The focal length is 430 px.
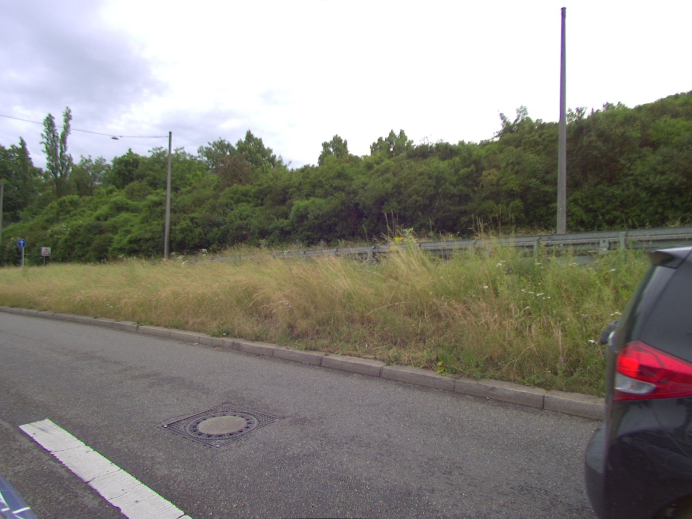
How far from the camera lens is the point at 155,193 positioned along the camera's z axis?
5024 cm

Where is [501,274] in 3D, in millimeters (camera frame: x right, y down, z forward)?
(2394, 230, 6782)

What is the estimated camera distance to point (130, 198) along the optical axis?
5448 centimetres

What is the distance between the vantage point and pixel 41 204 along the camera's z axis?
65273mm

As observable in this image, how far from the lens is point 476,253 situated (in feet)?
25.4

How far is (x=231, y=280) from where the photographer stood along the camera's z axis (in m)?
9.62

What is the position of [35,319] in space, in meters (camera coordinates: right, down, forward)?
(-8.80, 1.66, 11.88)

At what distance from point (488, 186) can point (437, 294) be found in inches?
670

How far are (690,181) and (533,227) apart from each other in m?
6.40

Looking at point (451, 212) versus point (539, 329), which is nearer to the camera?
point (539, 329)

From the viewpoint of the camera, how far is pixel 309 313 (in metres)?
7.91

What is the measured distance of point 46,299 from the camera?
1211 centimetres

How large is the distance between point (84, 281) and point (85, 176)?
74.6m

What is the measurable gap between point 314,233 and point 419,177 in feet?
26.4

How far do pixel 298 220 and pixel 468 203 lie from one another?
1201 cm

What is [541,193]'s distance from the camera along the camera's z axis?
2140 cm

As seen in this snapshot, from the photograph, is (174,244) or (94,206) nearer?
(174,244)

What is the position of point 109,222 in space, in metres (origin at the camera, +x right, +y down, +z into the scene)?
(-24.85, -3.80, 44.38)

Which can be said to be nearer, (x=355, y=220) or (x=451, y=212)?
(x=451, y=212)

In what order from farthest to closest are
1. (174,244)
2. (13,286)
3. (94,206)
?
1. (94,206)
2. (174,244)
3. (13,286)

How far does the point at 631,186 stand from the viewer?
1923 centimetres

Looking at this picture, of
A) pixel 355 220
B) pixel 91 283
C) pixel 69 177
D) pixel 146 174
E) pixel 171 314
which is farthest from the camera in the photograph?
pixel 69 177

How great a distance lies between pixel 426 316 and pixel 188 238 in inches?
1231
